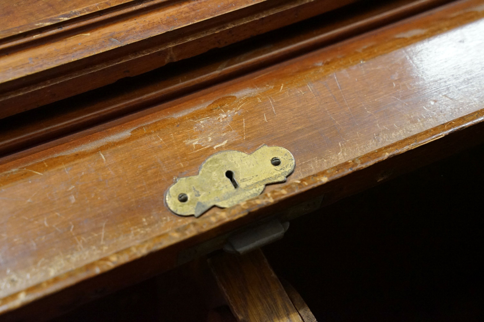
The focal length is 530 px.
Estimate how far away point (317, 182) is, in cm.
23.8
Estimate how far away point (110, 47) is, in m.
0.25
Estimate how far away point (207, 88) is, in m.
0.28
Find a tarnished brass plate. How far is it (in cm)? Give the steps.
Pixel: (230, 179)
Edges: (167, 203), (293, 156)
Span in the image = sqrt((293 - 167)**2 + (203 - 156)**2) = 134 px
Real span ~ 6.3 cm
Depth = focal length * real span / span in the image = 530 * 6.3 / 134 = 24.9 cm
